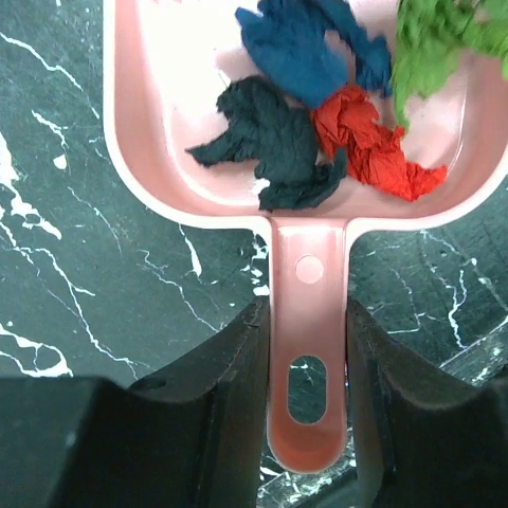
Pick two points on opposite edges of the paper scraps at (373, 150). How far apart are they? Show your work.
Physical size ~ 4.7 cm
Edges: (323, 104), (422, 195)
Apparent size = sqrt((422 - 323)**2 + (195 - 104)**2) = 134 px
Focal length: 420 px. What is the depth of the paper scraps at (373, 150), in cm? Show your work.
Distance from the camera = focal length * physical size / apparent size = 420 * 4.7 / 134 = 14.7 cm
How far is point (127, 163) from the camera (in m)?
0.137
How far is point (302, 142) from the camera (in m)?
0.146
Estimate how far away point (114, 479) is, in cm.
3.7
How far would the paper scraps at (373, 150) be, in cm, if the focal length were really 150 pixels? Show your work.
Distance from the camera = focal length * physical size / apparent size = 150 * 4.7 / 134 = 5.3 cm
